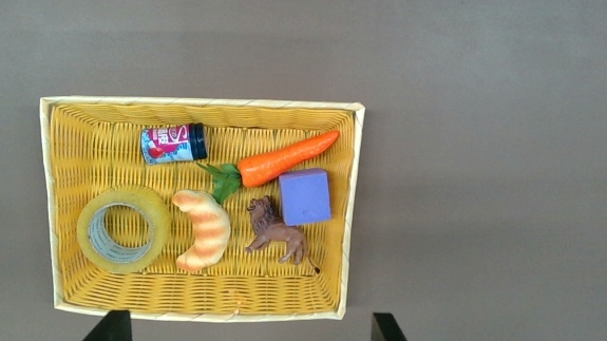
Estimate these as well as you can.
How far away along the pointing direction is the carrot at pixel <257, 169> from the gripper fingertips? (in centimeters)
37.1

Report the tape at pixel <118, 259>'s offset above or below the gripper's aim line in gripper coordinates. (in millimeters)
down: 97

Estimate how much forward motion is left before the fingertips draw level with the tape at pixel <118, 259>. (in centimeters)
37.1

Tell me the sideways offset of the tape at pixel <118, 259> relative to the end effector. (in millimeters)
left: 203

